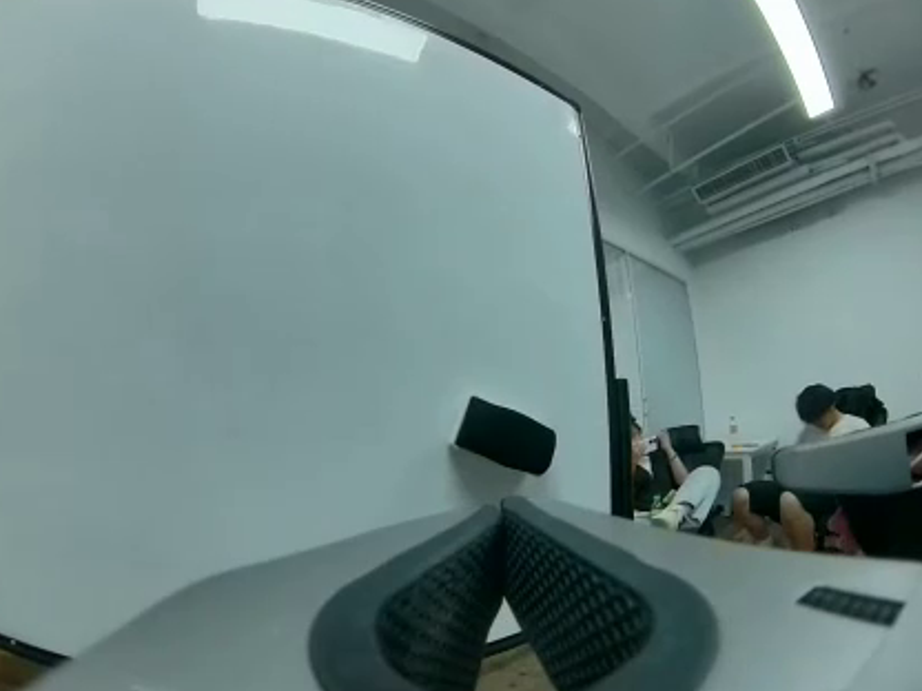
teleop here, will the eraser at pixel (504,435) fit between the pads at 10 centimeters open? yes
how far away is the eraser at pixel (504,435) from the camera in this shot 31.6 centimeters
